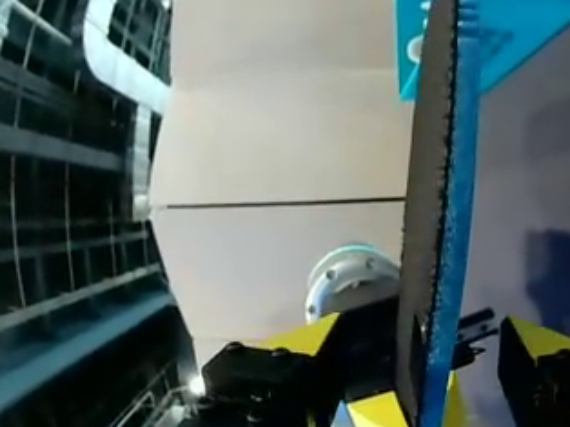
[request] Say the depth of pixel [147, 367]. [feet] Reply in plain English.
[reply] I'd estimate 22.7ft.
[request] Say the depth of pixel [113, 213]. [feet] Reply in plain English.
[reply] I'd estimate 21.0ft.
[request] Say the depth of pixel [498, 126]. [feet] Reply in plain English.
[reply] I'd estimate 1.7ft.
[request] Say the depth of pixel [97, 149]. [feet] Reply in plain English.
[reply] I'd estimate 18.8ft.
